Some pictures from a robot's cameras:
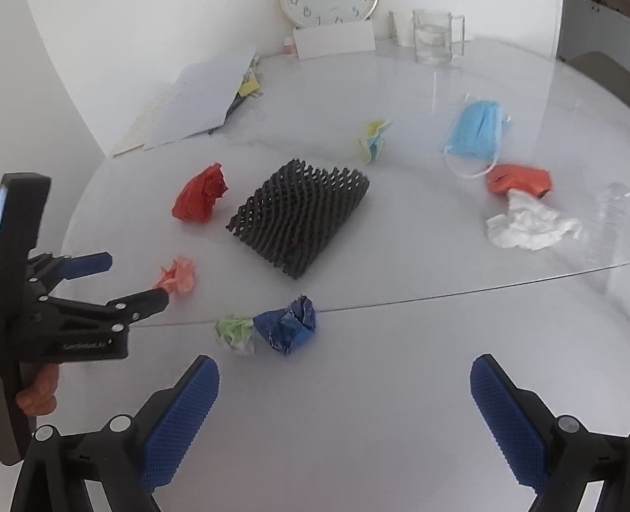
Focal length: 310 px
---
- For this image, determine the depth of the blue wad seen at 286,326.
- 236 millimetres
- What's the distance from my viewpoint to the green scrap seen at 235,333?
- 239 millimetres
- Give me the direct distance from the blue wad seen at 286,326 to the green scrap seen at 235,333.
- 42 millimetres
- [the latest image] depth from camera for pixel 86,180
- 880 millimetres
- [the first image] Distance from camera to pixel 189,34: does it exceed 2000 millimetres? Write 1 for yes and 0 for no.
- 0
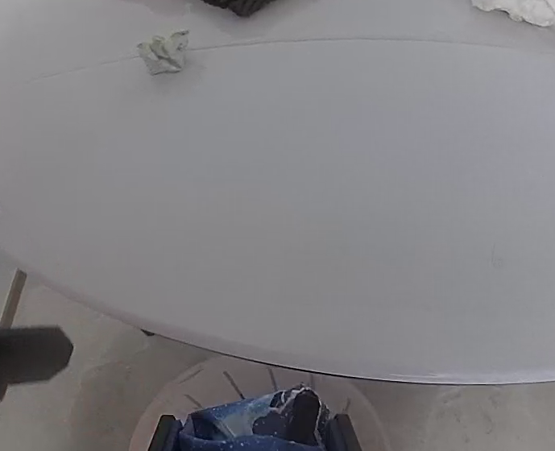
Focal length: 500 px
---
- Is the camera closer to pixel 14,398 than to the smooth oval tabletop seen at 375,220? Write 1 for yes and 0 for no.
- 0
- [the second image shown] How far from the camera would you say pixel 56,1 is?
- 496 millimetres
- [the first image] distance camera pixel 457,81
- 480 millimetres
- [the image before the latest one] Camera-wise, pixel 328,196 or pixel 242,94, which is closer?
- Pixel 328,196
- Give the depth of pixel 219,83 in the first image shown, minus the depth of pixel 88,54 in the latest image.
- 160 millimetres
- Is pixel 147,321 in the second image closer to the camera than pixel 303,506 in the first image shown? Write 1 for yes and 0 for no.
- 0
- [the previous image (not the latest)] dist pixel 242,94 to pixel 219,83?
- 62 millimetres
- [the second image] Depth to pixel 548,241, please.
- 240 millimetres
